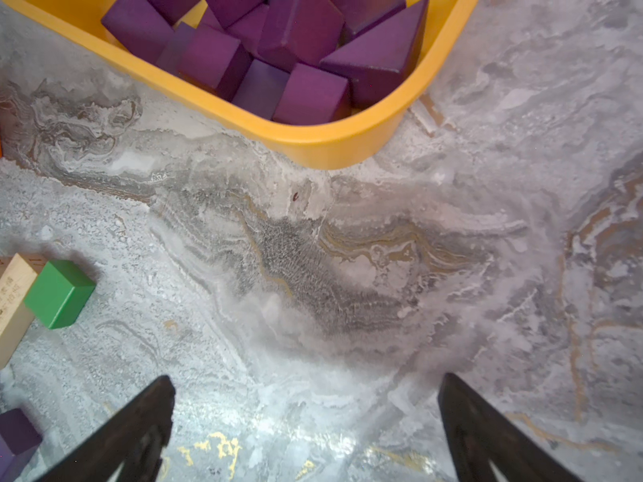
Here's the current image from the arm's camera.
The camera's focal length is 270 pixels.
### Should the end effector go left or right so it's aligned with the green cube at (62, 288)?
Left.

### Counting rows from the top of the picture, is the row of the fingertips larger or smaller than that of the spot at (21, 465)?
Smaller.

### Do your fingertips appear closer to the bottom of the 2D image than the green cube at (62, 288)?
Yes.

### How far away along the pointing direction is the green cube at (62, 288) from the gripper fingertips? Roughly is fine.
7 cm.

